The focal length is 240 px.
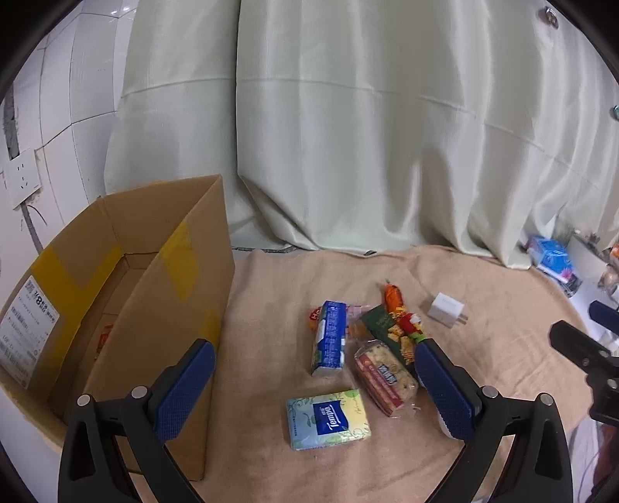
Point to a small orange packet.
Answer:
[103,337]

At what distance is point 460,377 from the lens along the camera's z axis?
0.063 meters

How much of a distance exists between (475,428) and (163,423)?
0.098 metres

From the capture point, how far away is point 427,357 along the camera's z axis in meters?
0.083

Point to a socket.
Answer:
(23, 181)

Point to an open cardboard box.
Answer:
(181,294)

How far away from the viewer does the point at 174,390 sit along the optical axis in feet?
0.206

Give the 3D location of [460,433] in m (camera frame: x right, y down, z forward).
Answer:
(0.050, 0.059, 0.049)

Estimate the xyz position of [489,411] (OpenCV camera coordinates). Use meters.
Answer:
(0.055, 0.047, 0.044)

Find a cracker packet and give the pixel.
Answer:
[385,376]

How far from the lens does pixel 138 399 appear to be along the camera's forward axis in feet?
0.170

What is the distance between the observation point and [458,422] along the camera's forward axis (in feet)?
0.170

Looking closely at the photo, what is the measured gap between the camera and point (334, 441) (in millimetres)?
183

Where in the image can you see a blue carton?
(329, 337)

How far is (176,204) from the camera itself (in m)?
0.286

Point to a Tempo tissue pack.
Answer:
[326, 418]

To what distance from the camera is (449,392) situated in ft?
0.204
